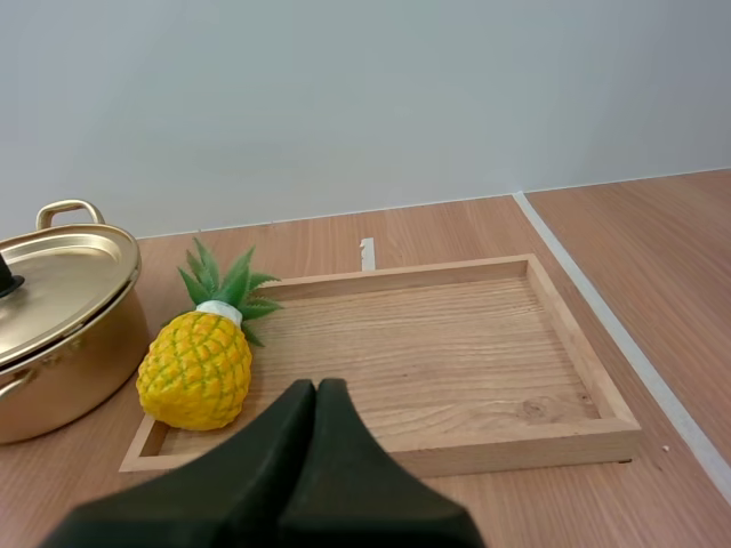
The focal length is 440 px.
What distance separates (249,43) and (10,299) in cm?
26.9

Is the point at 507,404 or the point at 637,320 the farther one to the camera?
the point at 637,320

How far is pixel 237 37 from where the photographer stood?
0.38m

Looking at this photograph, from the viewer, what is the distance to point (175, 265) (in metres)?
0.44

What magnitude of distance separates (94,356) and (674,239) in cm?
44.8

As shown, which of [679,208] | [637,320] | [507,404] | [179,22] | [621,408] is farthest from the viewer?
[679,208]

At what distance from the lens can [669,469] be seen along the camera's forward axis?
0.701ft

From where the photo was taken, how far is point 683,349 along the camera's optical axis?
0.893 ft

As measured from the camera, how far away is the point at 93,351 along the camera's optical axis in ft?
0.89

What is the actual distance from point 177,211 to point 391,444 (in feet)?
1.21

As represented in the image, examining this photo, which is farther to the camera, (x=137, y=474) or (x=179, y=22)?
(x=179, y=22)

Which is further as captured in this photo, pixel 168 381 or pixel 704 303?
pixel 704 303

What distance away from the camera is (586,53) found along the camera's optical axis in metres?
0.39

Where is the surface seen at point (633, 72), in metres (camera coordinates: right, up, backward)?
(0.244, 0.190, -0.404)

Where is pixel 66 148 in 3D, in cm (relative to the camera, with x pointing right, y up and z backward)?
(-29.6, 12.8, -43.1)

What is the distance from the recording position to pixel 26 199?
0.46 meters

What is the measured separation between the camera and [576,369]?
258mm

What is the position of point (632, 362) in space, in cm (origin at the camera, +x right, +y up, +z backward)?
(16.2, -5.2, -27.0)

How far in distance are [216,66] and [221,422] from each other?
1.017 feet

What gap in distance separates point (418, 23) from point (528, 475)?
353 mm

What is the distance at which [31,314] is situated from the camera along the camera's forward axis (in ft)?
0.86

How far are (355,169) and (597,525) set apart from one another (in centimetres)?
35.9

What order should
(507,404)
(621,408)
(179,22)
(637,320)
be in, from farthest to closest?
(179,22)
(637,320)
(507,404)
(621,408)
